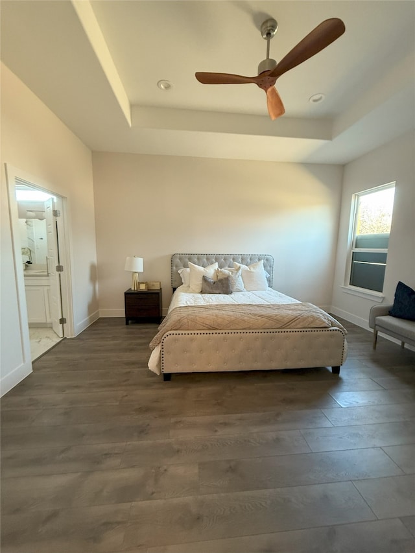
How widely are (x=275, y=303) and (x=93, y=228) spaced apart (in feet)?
11.5

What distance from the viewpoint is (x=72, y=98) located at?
2.48 metres

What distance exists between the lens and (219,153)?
155 inches

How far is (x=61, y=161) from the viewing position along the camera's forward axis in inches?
118

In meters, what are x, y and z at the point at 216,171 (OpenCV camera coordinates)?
(0.17, -2.04, 4.18)

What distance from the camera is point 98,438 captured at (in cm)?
157

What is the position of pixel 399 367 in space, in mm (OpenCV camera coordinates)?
(2281, 1088, 2559)

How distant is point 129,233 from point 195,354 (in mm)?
2919

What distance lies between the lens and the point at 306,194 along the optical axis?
14.4 feet

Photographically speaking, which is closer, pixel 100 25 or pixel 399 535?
pixel 399 535

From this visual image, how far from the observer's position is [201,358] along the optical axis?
7.33 ft

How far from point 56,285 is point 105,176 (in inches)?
86.0

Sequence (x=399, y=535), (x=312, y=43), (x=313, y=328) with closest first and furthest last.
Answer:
(x=399, y=535) → (x=312, y=43) → (x=313, y=328)

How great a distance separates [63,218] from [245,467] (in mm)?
3574

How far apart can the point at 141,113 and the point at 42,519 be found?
408 cm

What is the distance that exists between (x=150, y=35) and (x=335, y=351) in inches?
145

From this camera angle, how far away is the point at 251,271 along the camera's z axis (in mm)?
3941

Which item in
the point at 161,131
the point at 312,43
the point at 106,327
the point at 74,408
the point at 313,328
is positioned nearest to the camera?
the point at 312,43

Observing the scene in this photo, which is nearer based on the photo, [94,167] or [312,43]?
[312,43]

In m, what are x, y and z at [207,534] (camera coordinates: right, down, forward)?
(0.00, 1.27, 1.05)

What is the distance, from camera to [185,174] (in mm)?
4137

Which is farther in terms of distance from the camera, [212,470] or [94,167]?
[94,167]

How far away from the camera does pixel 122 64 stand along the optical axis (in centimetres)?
236
